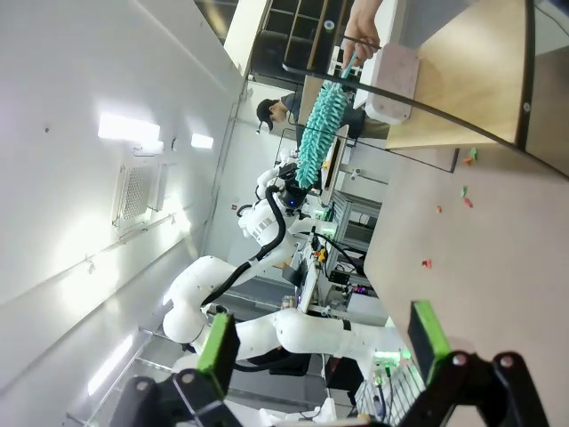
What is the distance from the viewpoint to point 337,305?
2.266 meters

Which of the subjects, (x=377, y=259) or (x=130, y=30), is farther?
(x=130, y=30)

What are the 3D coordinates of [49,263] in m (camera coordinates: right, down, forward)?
(-1.540, 0.278, 1.787)

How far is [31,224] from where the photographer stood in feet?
5.100

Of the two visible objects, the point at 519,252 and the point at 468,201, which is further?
the point at 468,201

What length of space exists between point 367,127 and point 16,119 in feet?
7.457

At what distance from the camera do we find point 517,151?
0.681 feet

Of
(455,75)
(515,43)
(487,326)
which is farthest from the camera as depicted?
(487,326)

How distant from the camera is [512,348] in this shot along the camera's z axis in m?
0.307

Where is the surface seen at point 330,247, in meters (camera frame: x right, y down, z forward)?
(0.365, 0.179, 2.257)

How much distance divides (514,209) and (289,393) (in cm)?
347.1

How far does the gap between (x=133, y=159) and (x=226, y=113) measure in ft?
9.643

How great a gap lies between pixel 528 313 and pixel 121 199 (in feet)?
9.578

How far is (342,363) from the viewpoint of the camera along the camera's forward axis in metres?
2.009

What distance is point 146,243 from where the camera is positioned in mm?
3434

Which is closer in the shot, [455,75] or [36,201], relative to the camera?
[455,75]

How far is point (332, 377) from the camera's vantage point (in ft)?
6.733

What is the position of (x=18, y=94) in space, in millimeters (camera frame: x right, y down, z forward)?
(-1341, -658, 1180)

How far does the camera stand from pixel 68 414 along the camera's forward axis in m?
2.131

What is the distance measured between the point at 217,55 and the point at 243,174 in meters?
2.294

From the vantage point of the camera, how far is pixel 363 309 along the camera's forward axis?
218.4 cm

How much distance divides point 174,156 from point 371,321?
2797 millimetres

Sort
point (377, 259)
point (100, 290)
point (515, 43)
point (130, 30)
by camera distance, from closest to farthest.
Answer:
point (515, 43)
point (377, 259)
point (130, 30)
point (100, 290)
